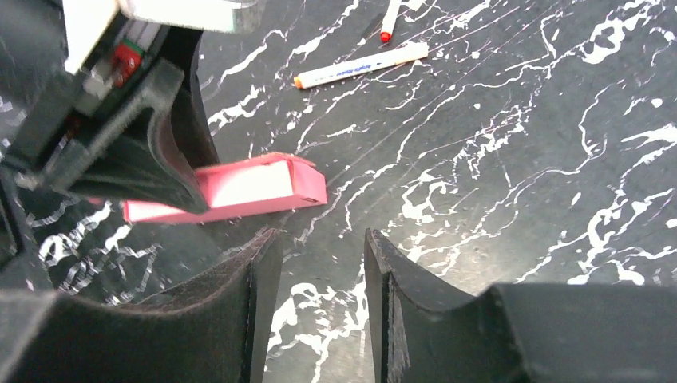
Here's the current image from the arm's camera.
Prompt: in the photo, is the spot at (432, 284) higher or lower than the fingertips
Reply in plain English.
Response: The spot at (432, 284) is lower in the photo.

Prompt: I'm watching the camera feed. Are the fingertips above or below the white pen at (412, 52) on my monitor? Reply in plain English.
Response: In the picture, the fingertips are below the white pen at (412, 52).

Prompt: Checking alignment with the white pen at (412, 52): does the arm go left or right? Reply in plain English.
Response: Confirmed: right.

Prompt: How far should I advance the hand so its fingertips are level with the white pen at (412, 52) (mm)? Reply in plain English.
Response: I'd say 206 millimetres.

